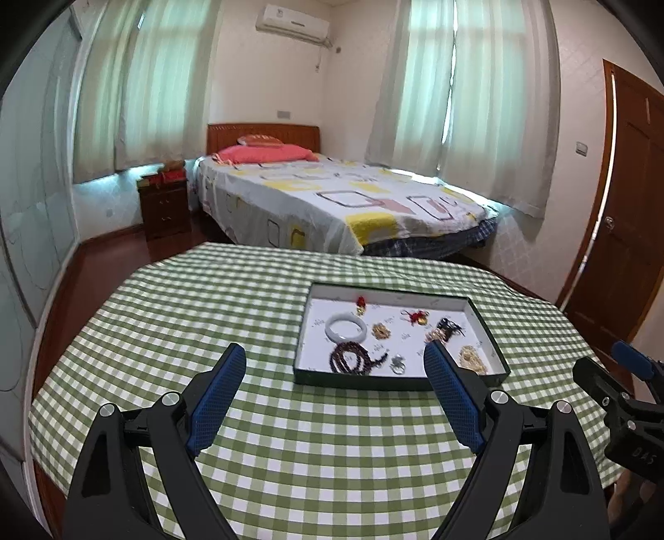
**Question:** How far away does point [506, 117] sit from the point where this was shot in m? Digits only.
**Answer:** 1.178

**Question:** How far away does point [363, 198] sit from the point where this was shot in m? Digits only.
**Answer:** 0.998

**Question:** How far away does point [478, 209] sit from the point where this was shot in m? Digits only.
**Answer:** 1.432

